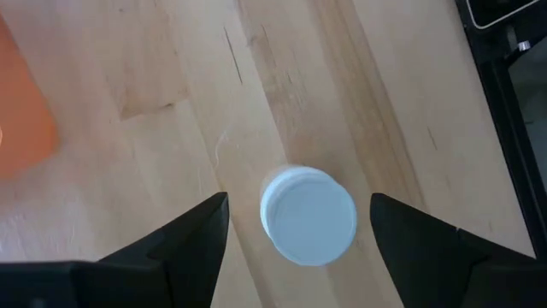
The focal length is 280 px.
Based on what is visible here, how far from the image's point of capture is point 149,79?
0.172m

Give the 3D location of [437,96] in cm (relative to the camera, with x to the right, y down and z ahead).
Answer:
(11.0, -4.1, 18.8)

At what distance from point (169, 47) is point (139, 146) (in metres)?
0.065

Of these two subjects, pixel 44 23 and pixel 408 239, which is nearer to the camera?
pixel 408 239

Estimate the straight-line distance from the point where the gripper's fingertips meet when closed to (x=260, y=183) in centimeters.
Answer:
7.2

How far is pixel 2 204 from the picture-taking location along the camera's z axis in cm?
16.6

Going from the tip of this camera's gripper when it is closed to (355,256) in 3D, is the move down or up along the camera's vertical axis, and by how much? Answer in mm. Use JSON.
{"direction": "down", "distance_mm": 48}

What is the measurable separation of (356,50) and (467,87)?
8.2 centimetres

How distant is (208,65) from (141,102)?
0.048 m

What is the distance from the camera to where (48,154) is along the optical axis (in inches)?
6.61

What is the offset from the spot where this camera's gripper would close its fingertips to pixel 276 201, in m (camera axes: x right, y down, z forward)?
(-0.010, -0.001, 0.002)

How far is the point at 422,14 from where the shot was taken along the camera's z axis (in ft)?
0.609

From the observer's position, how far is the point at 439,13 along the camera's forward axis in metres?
0.186

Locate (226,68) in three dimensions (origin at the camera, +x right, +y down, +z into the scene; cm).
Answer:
(-3.1, -5.6, 17.6)

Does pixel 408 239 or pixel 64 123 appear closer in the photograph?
pixel 408 239

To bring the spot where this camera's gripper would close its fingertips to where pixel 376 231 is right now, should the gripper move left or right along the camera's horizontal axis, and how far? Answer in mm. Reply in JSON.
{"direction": "right", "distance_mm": 26}

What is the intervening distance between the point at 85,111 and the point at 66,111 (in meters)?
0.012

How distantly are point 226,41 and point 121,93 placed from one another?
0.240ft

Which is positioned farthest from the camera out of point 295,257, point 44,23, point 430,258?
point 44,23

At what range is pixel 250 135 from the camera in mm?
178

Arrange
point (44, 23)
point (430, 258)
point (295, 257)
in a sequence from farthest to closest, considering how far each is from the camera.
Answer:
point (44, 23) > point (295, 257) > point (430, 258)

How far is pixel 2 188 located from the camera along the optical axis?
0.166 metres

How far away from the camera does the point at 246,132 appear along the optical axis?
0.583 feet

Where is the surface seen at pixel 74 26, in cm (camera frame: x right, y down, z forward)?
(-12.4, -8.0, 16.8)

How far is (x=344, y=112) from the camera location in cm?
18.3

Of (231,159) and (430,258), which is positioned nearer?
(430,258)

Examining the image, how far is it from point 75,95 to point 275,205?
0.484 ft
